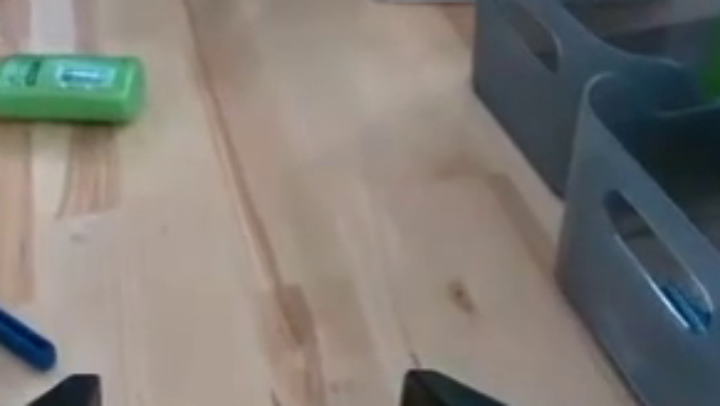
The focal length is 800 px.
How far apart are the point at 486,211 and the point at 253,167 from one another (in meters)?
0.109

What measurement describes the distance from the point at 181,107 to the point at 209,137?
0.098 ft

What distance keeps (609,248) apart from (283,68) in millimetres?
220

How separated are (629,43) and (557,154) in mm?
134

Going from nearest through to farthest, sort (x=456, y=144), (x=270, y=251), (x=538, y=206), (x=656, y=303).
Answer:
(x=656, y=303), (x=270, y=251), (x=538, y=206), (x=456, y=144)

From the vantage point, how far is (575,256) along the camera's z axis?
32.9 centimetres

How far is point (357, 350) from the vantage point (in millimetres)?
315

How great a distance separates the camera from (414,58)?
0.466 m

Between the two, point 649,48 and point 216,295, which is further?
point 649,48

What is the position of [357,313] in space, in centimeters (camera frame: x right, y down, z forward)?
(-0.2, 4.4, 32.8)

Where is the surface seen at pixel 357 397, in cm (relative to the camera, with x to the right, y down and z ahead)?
(-0.1, 7.2, 29.9)

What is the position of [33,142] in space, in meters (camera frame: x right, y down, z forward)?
(-0.167, -0.032, 0.397)

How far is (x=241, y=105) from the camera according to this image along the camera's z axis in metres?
0.428

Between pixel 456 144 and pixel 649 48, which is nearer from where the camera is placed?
pixel 456 144

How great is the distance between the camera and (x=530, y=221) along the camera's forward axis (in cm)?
37.4

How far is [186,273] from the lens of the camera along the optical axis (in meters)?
0.338

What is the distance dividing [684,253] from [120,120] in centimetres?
26.5

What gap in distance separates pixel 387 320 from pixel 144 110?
0.605 feet

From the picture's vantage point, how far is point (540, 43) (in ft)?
1.252

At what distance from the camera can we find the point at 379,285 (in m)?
0.340

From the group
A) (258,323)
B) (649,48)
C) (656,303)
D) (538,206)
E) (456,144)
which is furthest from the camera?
(649,48)

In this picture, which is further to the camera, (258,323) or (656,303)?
(258,323)

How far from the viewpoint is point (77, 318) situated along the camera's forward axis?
315 millimetres
